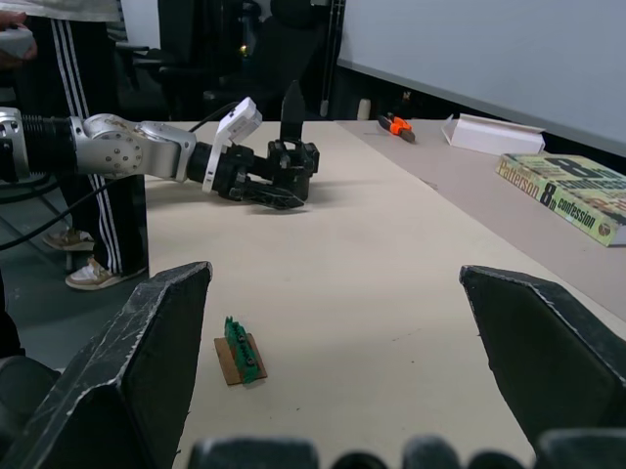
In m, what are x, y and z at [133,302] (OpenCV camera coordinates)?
(-0.034, 0.013, 0.071)

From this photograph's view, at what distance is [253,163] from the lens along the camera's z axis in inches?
17.14

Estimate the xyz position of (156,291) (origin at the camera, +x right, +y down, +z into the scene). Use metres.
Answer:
(-0.031, 0.011, 0.074)

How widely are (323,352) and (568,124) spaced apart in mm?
872

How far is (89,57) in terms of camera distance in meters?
0.928

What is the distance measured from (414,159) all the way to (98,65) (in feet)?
2.732

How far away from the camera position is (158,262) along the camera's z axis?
34.8 centimetres

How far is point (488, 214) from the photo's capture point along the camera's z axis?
1.641 ft

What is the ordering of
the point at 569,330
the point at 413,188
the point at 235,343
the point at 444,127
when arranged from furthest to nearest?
the point at 444,127
the point at 413,188
the point at 235,343
the point at 569,330

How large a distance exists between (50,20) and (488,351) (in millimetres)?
1135

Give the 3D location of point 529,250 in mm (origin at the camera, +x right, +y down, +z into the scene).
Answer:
(241, 17, 425)

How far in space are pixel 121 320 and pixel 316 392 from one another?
20.0 cm

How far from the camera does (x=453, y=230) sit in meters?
0.452

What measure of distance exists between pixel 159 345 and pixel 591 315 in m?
0.077

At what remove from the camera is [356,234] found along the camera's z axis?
0.423 m

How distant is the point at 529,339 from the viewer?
75mm

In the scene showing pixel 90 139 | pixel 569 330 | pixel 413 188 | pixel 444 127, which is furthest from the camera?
pixel 444 127

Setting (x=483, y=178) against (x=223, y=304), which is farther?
(x=483, y=178)

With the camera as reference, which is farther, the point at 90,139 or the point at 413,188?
the point at 413,188

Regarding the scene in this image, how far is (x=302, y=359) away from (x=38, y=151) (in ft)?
1.038

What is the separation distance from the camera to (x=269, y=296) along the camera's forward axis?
0.320 metres

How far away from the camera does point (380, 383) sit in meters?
0.253

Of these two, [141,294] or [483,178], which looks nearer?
[141,294]
